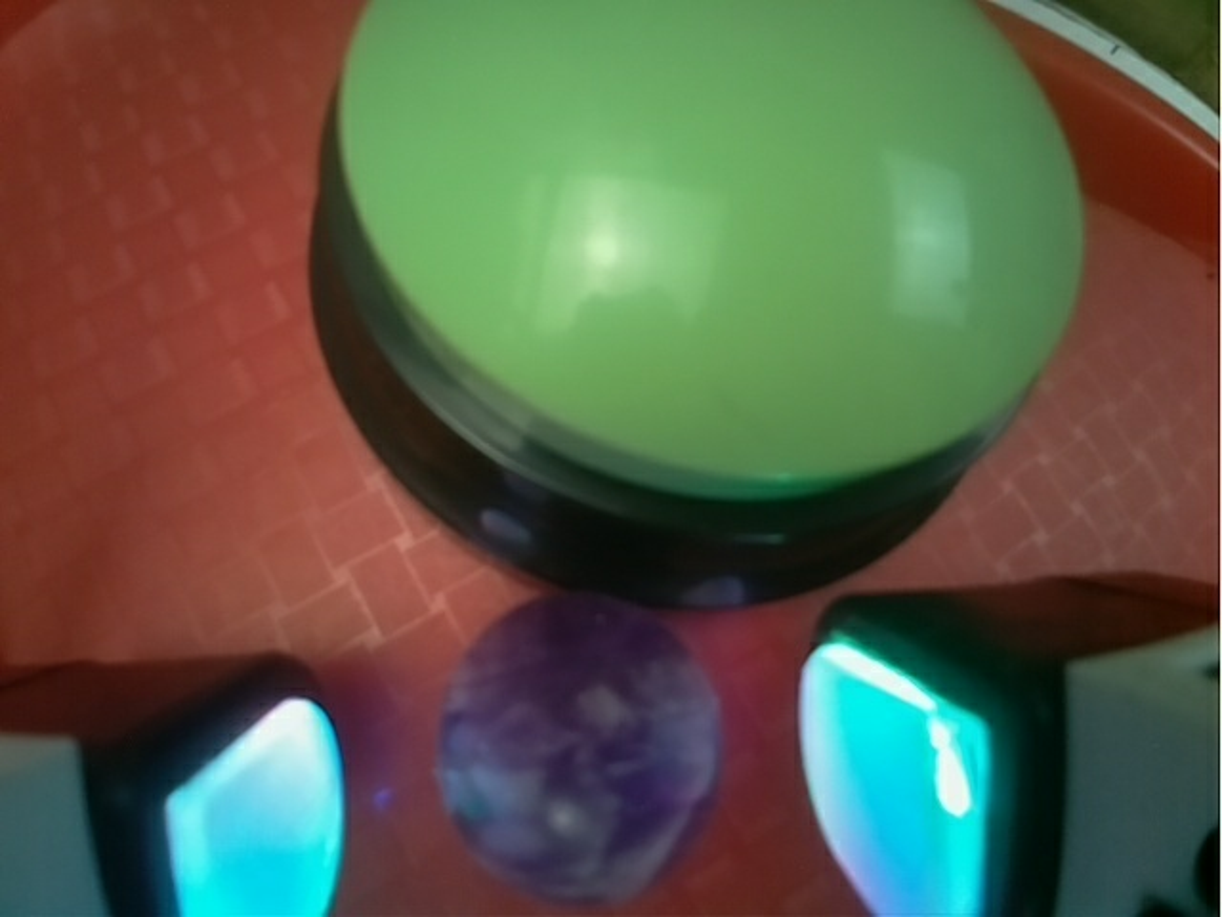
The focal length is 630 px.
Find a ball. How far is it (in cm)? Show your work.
Pixel: (579, 747)
Endpoints: (463, 665), (692, 826)
Size in pixels = √((692 - 463)² + (826 - 665)²) = 280 px
Real size ≈ 2.3 cm
Depth = focal length × real size / size in pixels = 630 × 2.3 / 280 = 5.2 cm
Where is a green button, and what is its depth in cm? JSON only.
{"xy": [707, 230], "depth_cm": 4.8}
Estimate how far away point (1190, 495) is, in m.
0.089
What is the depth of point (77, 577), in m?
0.072
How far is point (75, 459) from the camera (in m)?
0.076
